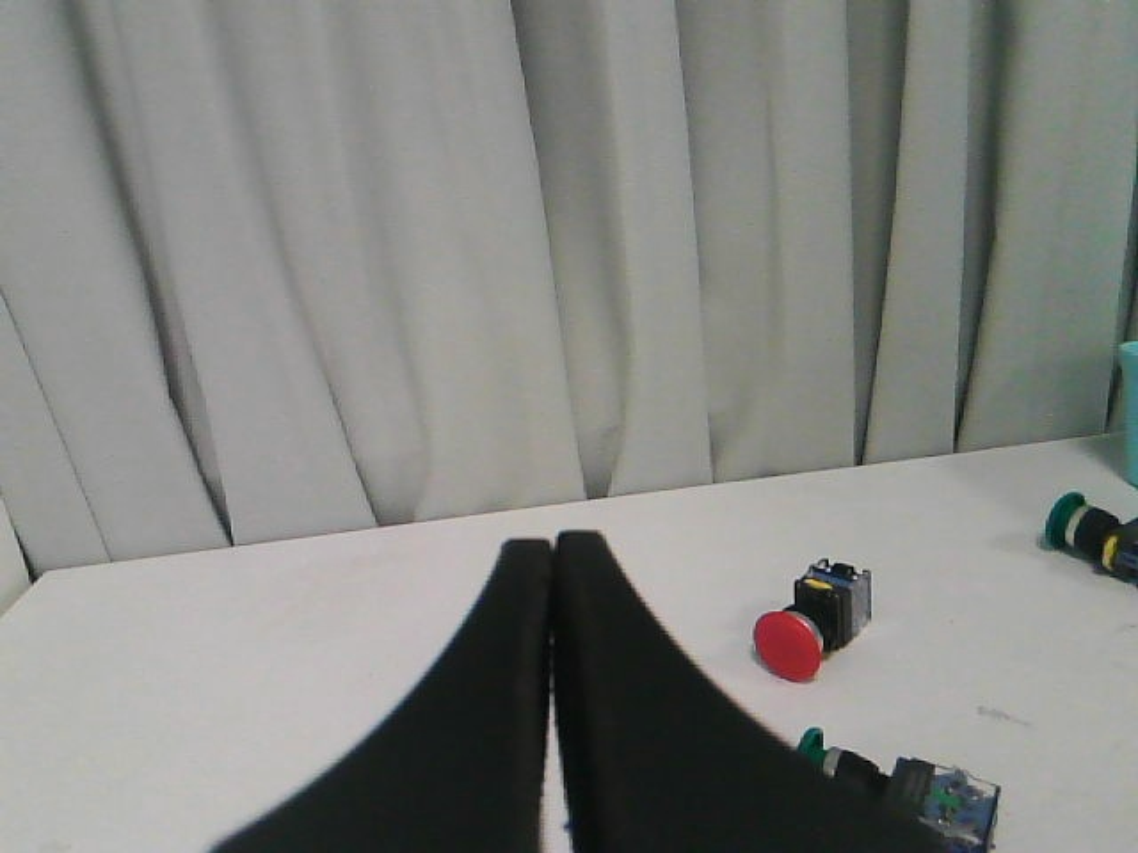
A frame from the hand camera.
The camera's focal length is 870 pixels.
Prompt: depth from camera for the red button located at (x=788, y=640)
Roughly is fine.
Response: About 458 mm.

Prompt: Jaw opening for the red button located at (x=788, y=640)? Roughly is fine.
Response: About 35 mm.

